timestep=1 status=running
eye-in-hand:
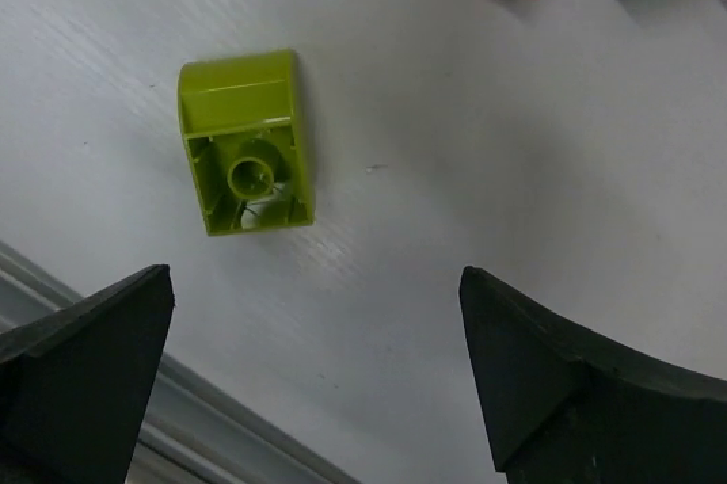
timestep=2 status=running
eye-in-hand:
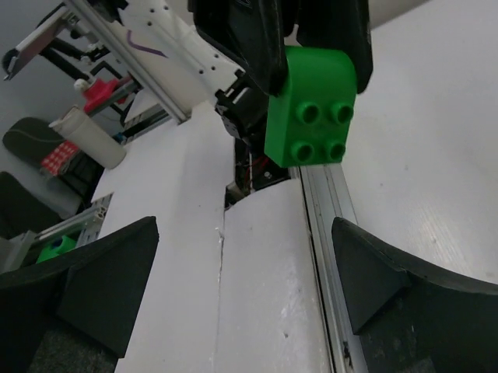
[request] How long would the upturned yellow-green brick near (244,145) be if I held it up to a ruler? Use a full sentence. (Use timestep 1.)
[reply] Judging from the image, the upturned yellow-green brick near (244,145) is about 2.0 in long.
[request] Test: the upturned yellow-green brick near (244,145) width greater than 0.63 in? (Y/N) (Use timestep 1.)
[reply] Y.
